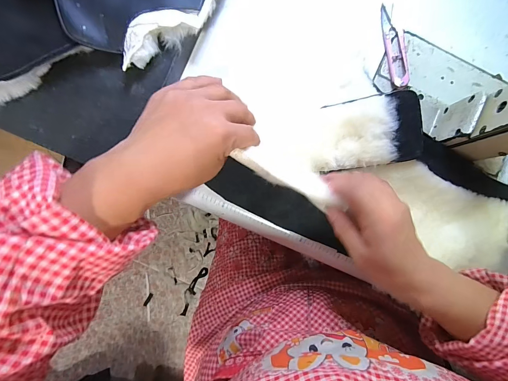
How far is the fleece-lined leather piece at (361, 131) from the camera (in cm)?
28.4
